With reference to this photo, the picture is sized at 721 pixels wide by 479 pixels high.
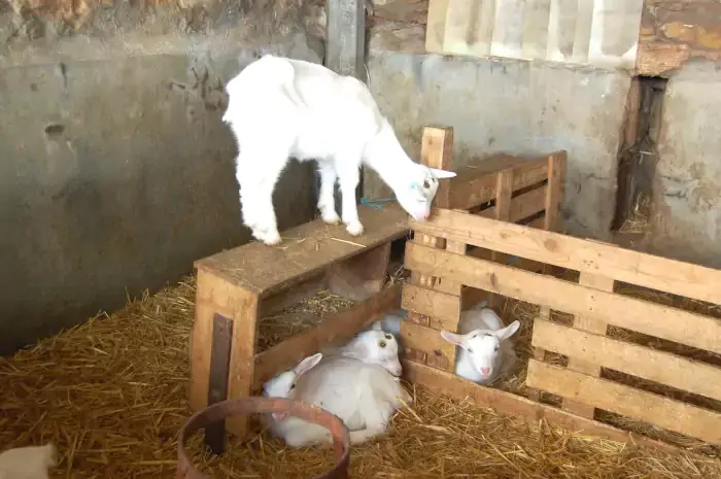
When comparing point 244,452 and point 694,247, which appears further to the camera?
point 694,247

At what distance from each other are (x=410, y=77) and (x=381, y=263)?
6.67ft

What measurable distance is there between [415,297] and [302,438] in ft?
3.27

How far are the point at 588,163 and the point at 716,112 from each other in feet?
2.87

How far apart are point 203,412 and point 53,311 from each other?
211cm

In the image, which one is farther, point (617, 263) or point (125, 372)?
point (125, 372)

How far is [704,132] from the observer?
192 inches

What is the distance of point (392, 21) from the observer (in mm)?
5828

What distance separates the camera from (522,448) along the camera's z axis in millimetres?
3539

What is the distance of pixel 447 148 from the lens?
3939 millimetres

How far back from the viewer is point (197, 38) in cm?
493

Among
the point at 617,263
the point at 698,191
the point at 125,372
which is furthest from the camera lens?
the point at 698,191

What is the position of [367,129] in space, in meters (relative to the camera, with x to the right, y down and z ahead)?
(0.04, -0.59, 3.98)

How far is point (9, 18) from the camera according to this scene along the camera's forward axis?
12.8 ft

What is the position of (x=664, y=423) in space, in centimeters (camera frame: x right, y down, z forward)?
(138, 84, 337)

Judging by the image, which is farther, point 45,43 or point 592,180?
point 592,180

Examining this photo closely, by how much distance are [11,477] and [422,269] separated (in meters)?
2.16

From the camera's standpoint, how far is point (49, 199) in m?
4.23

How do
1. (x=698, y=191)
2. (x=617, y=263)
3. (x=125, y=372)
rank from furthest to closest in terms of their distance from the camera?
(x=698, y=191) → (x=125, y=372) → (x=617, y=263)

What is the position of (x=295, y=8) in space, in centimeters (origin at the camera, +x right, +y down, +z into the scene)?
(-50, -176, 565)

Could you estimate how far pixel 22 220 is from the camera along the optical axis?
13.5 ft

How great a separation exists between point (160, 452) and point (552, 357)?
2328mm

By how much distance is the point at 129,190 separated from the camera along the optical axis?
184 inches
